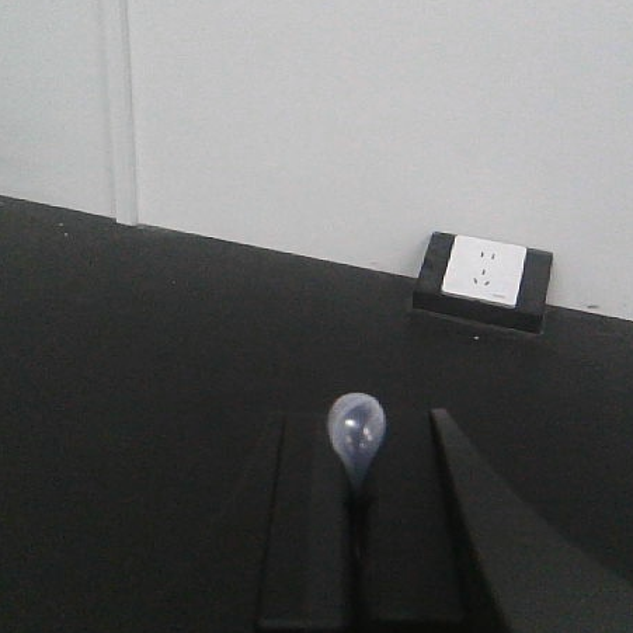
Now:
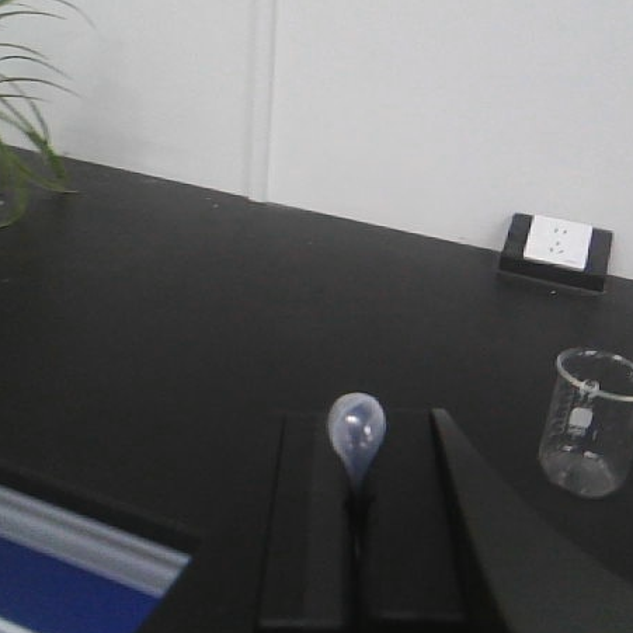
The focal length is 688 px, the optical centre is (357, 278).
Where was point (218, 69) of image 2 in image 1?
[62, 61]
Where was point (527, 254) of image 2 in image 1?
[446, 288]
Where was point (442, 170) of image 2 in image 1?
[343, 181]
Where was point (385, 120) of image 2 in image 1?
[269, 120]
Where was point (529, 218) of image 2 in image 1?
[450, 239]
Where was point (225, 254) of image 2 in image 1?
[46, 306]
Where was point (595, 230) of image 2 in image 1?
[530, 253]
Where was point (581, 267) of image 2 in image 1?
[512, 303]
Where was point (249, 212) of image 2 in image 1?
[105, 240]
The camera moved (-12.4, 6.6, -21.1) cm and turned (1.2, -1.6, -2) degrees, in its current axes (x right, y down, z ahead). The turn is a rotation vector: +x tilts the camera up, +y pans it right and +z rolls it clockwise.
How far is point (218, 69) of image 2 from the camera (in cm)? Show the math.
In image 1: (62, 61)
Lens distortion: small
Corrected for the turn = (62, 61) rotated by (-1.2, 1.6, 2) degrees = (94, 69)
Disparity in x = 94 - 218 = -124 px
Pixels from centre = 94 - 357 = -263 px
Depth = (focal length * move right - pixels from centre * move ahead) / disparity = (688 * (-12.4) - (-263) * (-21.1)) / (-124) = (-8531.2 - 5549.3) / (-124) = -14080.5 / (-124) = 113.6 cm
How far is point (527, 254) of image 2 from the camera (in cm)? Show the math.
In image 1: (446, 288)
Lens distortion: small
Corrected for the turn = (446, 288) rotated by (-1.2, 1.6, 2) degrees = (465, 306)
Disparity in x = 465 - 527 = -62 px
Pixels from centre = 465 - 357 = 108 px
Depth = (focal length * move right - pixels from centre * move ahead) / disparity = (688 * (-12.4) - 108 * (-21.1)) / (-62) = (-8531.2 - (-2278.8)) / (-62) = -6252.4 / (-62) = 100.8 cm
